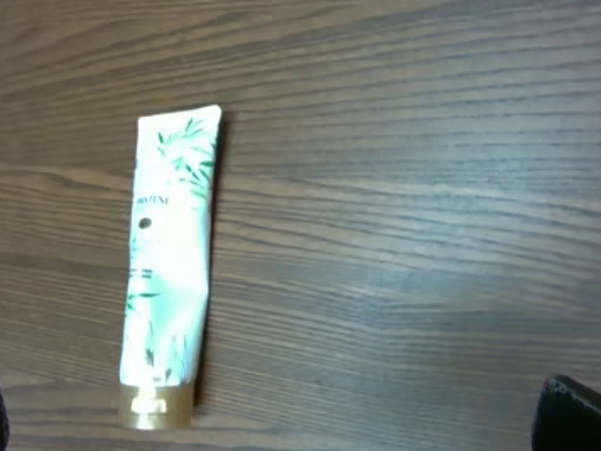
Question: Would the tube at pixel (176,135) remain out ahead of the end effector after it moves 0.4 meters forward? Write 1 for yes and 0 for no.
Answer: 0

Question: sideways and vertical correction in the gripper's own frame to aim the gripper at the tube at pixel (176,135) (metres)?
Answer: left: 0.064, then down: 0.043

